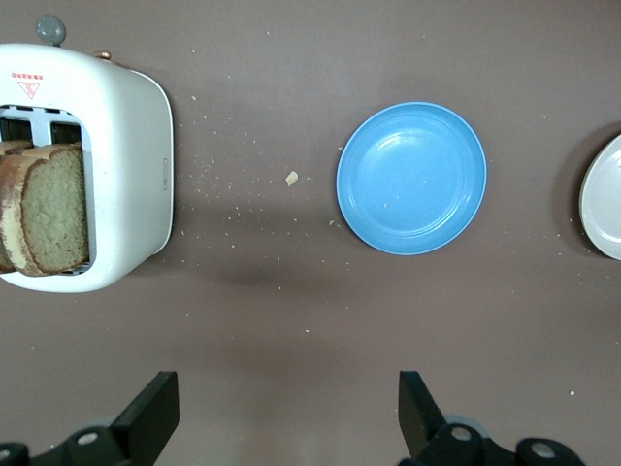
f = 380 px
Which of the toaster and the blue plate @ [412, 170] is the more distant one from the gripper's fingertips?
the blue plate
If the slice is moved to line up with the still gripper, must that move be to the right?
yes
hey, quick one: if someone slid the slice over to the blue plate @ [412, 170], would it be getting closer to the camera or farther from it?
farther
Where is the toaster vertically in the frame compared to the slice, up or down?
up
